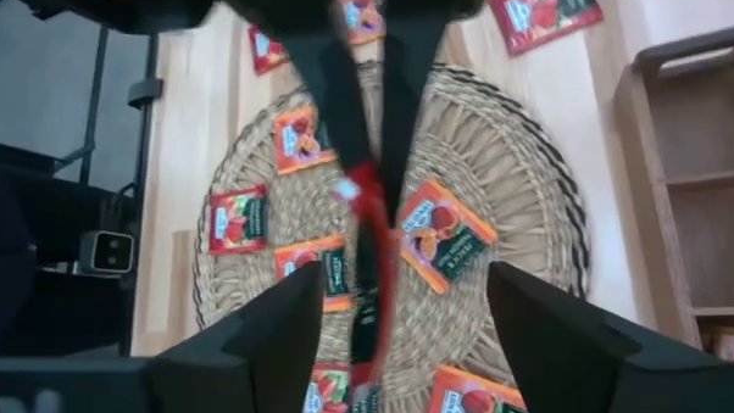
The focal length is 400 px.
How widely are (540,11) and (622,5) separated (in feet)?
0.198

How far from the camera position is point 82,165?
1779 mm

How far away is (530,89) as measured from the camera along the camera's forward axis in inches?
12.92

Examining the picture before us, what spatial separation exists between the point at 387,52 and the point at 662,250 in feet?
0.757

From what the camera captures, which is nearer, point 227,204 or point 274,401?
point 274,401

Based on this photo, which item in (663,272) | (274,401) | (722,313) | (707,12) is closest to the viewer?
(274,401)

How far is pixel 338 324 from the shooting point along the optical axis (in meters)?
0.346

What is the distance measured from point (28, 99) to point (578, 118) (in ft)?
8.820

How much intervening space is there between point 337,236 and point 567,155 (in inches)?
7.99

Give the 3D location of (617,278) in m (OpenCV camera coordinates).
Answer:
(0.177, 0.051, 0.278)

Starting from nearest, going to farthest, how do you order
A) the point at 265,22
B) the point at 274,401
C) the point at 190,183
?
the point at 274,401, the point at 265,22, the point at 190,183

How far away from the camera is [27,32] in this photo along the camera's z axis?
2243 mm

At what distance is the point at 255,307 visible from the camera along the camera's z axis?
7.8cm

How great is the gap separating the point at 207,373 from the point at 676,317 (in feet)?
0.903

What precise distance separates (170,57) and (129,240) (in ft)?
0.796

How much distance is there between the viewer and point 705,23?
0.288 m

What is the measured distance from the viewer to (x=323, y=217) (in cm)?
37.4

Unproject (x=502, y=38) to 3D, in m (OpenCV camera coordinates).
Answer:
(0.120, -0.148, 0.346)

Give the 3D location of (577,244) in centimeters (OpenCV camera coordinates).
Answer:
(15.4, 2.8, 28.9)

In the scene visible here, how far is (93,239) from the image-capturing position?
42.1 centimetres

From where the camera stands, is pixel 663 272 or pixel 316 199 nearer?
pixel 663 272

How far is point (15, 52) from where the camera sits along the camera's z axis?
7.382ft

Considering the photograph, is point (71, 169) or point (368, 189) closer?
point (368, 189)
